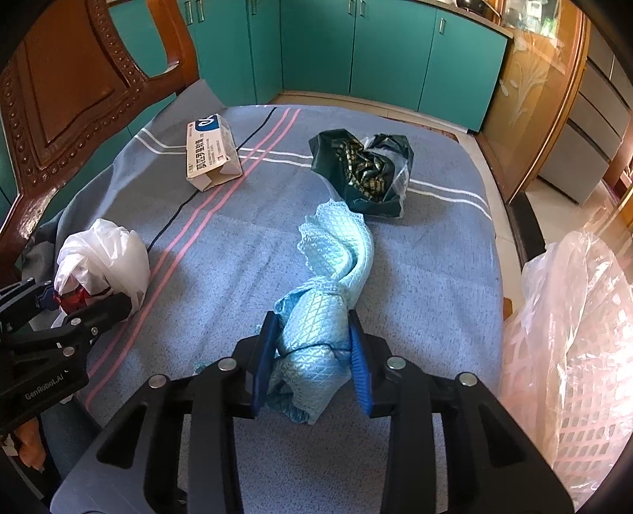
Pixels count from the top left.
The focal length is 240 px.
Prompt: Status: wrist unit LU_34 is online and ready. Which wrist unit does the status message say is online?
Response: The wrist unit that is online is LU_34.

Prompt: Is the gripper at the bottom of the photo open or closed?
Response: The gripper is open, with its jaws on either side of the light blue cloth.

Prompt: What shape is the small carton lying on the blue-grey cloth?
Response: It is a rectangular box.

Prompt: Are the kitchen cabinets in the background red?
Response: No, they aren't.

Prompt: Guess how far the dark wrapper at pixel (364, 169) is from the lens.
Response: 15 centimeters from the camera.

